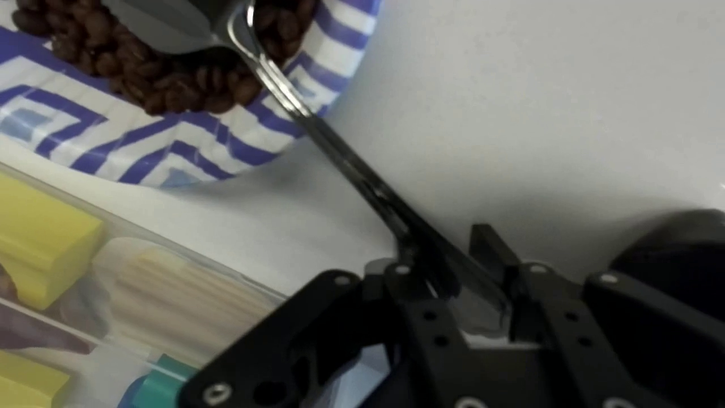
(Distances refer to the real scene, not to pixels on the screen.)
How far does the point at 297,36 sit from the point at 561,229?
120mm

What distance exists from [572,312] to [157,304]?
0.178 meters

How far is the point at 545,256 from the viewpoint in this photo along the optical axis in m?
0.169

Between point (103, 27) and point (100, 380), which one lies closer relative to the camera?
point (103, 27)

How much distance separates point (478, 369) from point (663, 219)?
0.118 meters

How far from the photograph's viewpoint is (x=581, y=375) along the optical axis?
0.079 m

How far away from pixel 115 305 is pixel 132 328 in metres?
0.015

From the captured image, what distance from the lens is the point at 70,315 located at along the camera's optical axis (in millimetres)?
201

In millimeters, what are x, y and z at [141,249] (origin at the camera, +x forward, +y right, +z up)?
(191, -103, -20)

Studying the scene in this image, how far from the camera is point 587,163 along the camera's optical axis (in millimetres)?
148

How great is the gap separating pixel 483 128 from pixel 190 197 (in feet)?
0.401

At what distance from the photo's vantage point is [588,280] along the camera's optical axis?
122mm

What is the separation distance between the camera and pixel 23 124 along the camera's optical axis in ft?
0.386

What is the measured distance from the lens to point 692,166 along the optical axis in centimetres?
14.5

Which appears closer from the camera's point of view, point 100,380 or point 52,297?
point 52,297

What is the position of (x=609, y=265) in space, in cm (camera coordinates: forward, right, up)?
(16.5, 9.7, -2.4)

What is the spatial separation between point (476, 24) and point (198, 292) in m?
0.162

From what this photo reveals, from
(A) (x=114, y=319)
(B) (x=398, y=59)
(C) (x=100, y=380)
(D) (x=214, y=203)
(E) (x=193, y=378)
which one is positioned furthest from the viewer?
(C) (x=100, y=380)

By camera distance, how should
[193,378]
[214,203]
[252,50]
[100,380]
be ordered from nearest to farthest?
[193,378], [252,50], [214,203], [100,380]

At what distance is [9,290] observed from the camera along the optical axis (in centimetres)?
17.6

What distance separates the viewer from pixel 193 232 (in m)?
0.185

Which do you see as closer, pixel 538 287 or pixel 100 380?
pixel 538 287

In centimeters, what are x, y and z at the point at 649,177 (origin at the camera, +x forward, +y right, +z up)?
(14.8, 10.1, 1.0)
